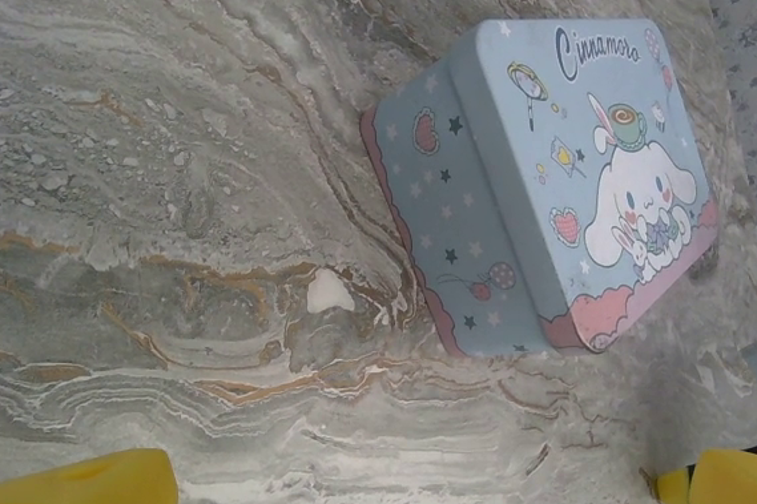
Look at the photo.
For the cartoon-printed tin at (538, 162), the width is 0.125 metres.
